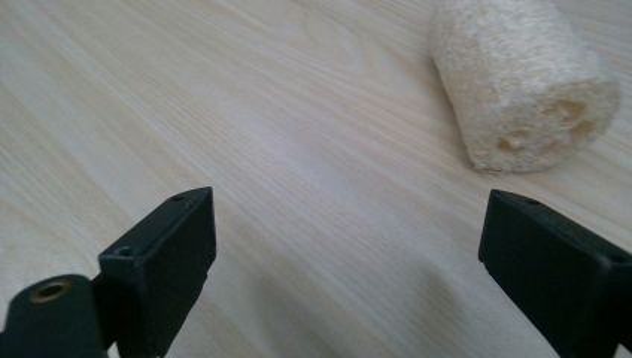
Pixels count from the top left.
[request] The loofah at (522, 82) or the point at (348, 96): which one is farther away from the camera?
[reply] the point at (348, 96)
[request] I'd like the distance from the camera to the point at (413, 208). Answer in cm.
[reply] 13.1 cm
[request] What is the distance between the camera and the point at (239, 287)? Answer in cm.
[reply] 11.5 cm
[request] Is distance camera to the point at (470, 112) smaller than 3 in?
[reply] no
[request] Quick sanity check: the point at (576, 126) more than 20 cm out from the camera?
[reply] no
